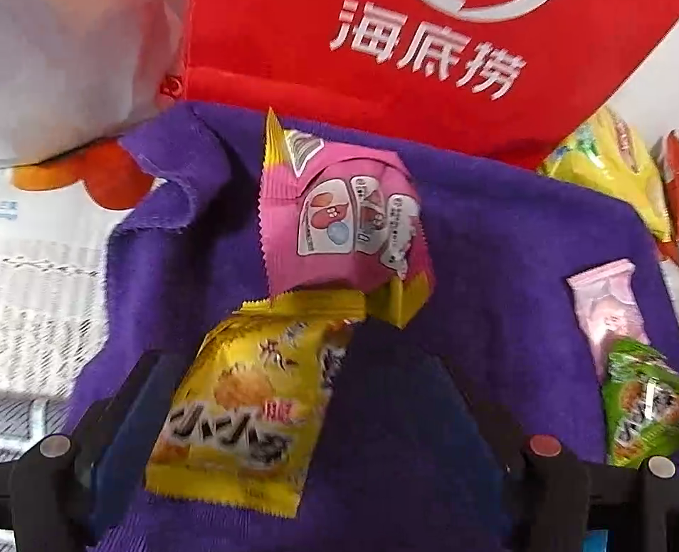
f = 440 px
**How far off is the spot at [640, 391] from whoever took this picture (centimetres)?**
20.0 centimetres from the camera.

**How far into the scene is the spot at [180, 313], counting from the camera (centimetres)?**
Its depth is about 15.6 centimetres.

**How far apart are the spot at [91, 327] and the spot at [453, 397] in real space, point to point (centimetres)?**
15.0 centimetres

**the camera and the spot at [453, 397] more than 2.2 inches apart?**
Yes

